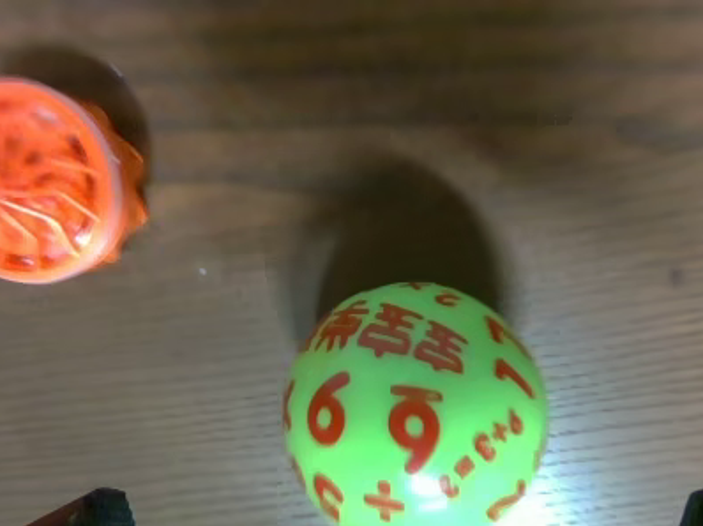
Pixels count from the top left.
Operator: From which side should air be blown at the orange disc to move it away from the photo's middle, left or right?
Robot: right
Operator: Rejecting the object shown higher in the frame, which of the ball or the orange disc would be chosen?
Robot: the ball
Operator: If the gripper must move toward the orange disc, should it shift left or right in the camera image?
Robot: left
